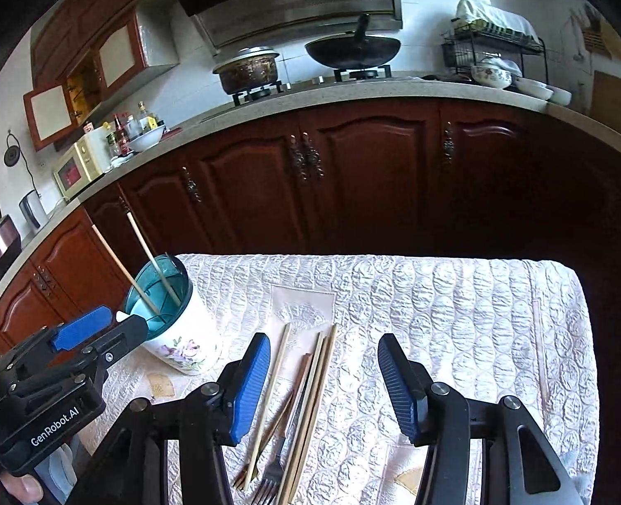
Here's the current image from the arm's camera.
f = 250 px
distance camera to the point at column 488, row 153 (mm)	590
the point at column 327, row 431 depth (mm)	225
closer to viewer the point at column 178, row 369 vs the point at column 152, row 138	point at column 178, row 369
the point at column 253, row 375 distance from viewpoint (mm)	88
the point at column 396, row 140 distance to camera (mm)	641
